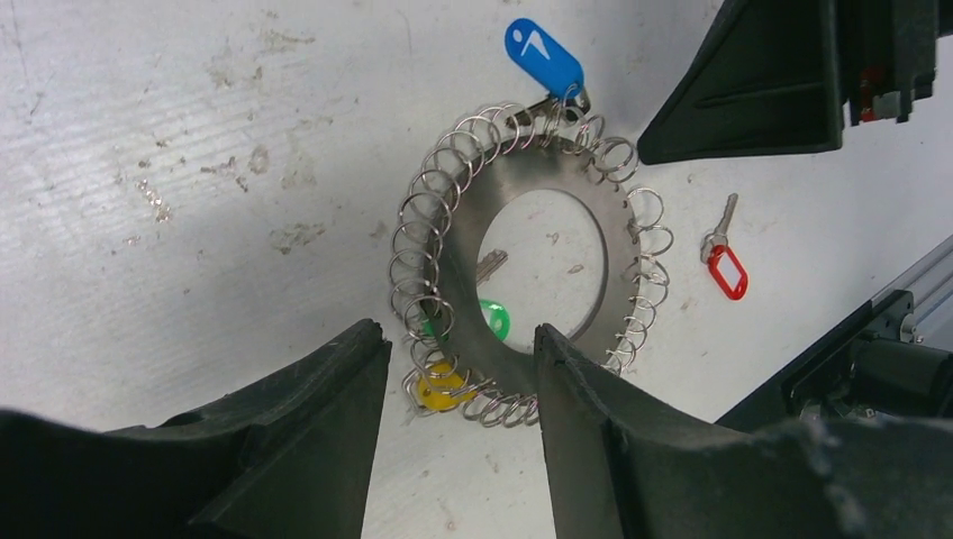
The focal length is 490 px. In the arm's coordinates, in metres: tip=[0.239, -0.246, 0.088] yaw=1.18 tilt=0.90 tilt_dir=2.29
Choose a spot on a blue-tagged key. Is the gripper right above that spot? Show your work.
Blue-tagged key: pixel (534, 49)
Where the gripper would land: (377, 296)
Offset right in the image ~ 0.077 m
Offset up in the image ~ 0.117 m
Image right, in the arm's axes = (cos(yaw), sin(yaw)) = (cos(1.18), sin(1.18)) = (0.381, 0.925)
Image up, in the arm's axes = (-sin(yaw), cos(yaw)) = (-0.925, 0.381)
Move = offset right * image right + offset up * image up = 0.077 * (0.381, 0.925) + 0.117 * (-0.925, 0.381) = (-0.079, 0.116) m
Target = tip + move = (0.239, -0.246) + (-0.079, 0.116) = (0.160, -0.130) m
Length of the move = sqrt((-0.079)**2 + 0.116**2) = 0.140 m
Lined up (within 0.02 m)? 0.140 >= 0.02, so no
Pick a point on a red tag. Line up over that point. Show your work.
Red tag: pixel (729, 274)
Where the gripper would land: (377, 296)
Offset right in the image ~ 0.245 m
Offset up in the image ~ -0.001 m
Image right, in the arm's axes = (cos(yaw), sin(yaw)) = (cos(1.18), sin(1.18)) = (0.381, 0.925)
Image up, in the arm's axes = (-sin(yaw), cos(yaw)) = (-0.925, 0.381)
Move = offset right * image right + offset up * image up = 0.245 * (0.381, 0.925) + (-0.001) * (-0.925, 0.381) = (0.094, 0.226) m
Target = tip + move = (0.239, -0.246) + (0.094, 0.226) = (0.333, -0.020) m
Length of the move = sqrt(0.094**2 + 0.226**2) = 0.245 m
Lined up before moving (within 0.02 m)? 0.245 >= 0.02, so no
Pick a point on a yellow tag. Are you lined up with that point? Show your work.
Yellow tag: pixel (435, 401)
Where the gripper would land: (377, 296)
Offset right in the image ~ 0.027 m
Offset up in the image ~ -0.053 m
Image right, in the arm's axes = (cos(yaw), sin(yaw)) = (cos(1.18), sin(1.18)) = (0.381, 0.925)
Image up, in the arm's axes = (-sin(yaw), cos(yaw)) = (-0.925, 0.381)
Move = offset right * image right + offset up * image up = 0.027 * (0.381, 0.925) + (-0.053) * (-0.925, 0.381) = (0.059, 0.005) m
Target = tip + move = (0.239, -0.246) + (0.059, 0.005) = (0.298, -0.241) m
Length of the move = sqrt(0.059**2 + 0.005**2) = 0.059 m
Lined up (within 0.02 m)? 0.059 >= 0.02, so no
